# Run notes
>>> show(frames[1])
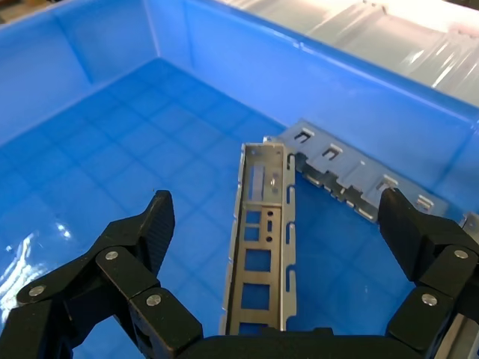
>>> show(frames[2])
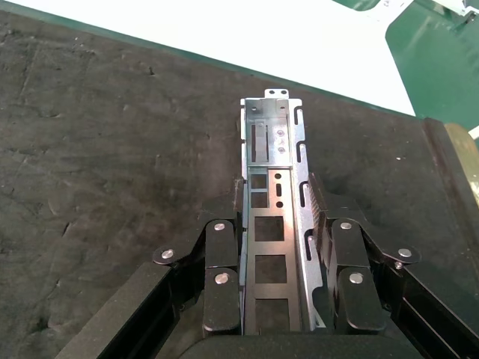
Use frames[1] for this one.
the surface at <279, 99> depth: 25.2 cm.
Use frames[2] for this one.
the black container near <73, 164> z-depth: 16.3 cm.
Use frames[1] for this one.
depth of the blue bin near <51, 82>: 26.9 cm.
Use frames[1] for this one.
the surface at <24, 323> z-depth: 8.3 cm.
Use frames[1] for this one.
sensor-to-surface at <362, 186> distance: 20.4 cm.
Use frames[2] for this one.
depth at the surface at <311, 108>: 24.8 cm.
